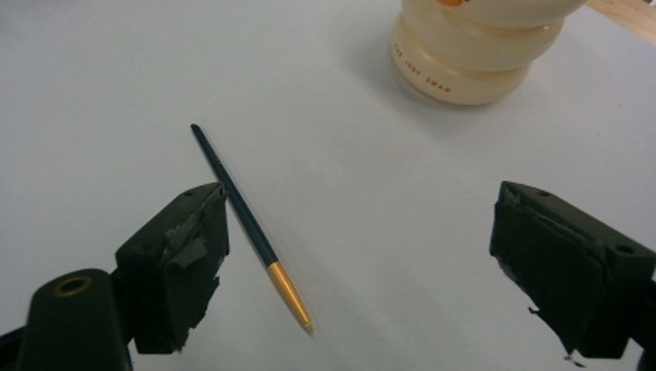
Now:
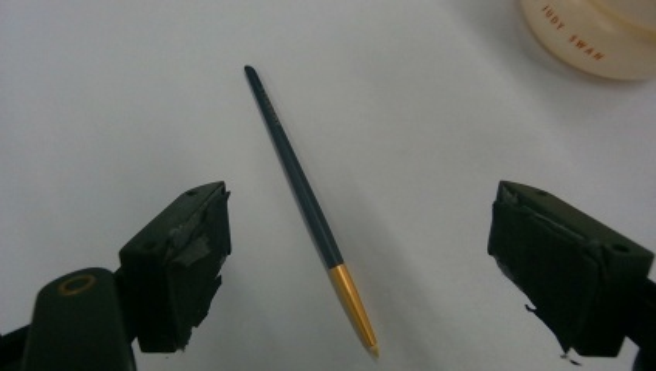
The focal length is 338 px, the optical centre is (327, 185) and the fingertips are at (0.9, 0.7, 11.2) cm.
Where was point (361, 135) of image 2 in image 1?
[288, 167]
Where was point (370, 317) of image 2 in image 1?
[304, 301]
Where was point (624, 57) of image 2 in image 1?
[464, 89]
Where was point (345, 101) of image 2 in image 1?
[274, 144]
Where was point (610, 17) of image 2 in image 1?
[450, 66]
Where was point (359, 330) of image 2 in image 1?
[294, 310]
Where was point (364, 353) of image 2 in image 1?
[301, 331]
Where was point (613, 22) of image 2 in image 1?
[455, 69]
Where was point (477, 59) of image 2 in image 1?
[369, 101]
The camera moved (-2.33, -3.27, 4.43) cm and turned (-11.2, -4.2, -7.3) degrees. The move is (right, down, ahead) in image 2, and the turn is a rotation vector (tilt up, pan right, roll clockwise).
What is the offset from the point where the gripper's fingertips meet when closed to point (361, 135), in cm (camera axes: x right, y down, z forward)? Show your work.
Match in image 1: (288, 167)
Lens distortion: small
With the camera's turn undone = (288, 167) rotated by (11.2, 4.2, 7.3) degrees = (319, 96)
Disparity in x = 319 - 361 = -42 px
Pixels from centre = 319 - 327 = -8 px
Depth = (focal length * move right - pixels from centre * move ahead) / disparity = (338 * (-2.33) - (-8) * 4.43) / (-42) = (-787.54 - (-35.44)) / (-42) = -752.1 / (-42) = 17.9 cm
Right of the camera = (x - centre x) * depth / focal length = (361 - 327) * 17.9 / 338 = 1.8 cm
Down from the camera = (y - centre y) * depth / focal length = (135 - 185) * 17.9 / 338 = -2.6 cm
From the fingertips = (right, down, depth) - fingertips = (1.8, -2.6, 17.9) - (0.9, 0.7, 11.2) = (0.9, -3.3, 6.7) cm
Between the fingers? no
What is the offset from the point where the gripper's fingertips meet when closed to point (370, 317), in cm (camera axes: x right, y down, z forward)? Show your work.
Match in image 1: (304, 301)
Lens distortion: small
With the camera's turn undone = (304, 301) rotated by (11.2, 4.2, 7.3) degrees = (320, 229)
Disparity in y = 229 - 317 = -88 px
Pixels from centre = 229 - 185 = 44 px
Depth = (focal length * move down - pixels from centre * move ahead) / disparity = (338 * (-3.27) - 44 * 4.43) / (-88) = (-1105.26 - 194.92) / (-88) = -1300.18 / (-88) = 14.8 cm
Right of the camera = (x - centre x) * depth / focal length = (370 - 327) * 14.8 / 338 = 1.9 cm
Down from the camera = (y - centre y) * depth / focal length = (317 - 185) * 14.8 / 338 = 5.8 cm
From the fingertips = (right, down, depth) - fingertips = (1.9, 5.8, 14.8) - (0.9, 0.7, 11.2) = (1.0, 5.1, 3.6) cm
Between the fingers? no
